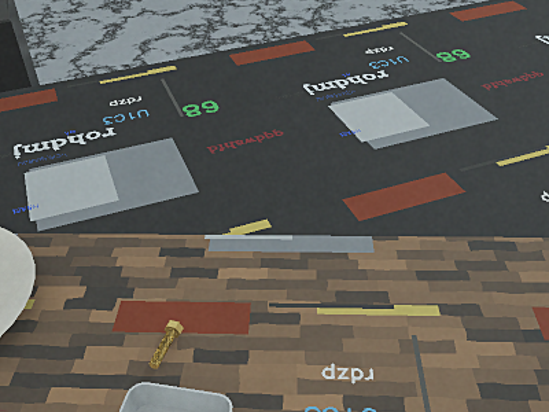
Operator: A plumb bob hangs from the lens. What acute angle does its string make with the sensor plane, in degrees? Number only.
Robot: 38
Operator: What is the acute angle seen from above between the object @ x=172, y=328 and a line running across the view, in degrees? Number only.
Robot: 73
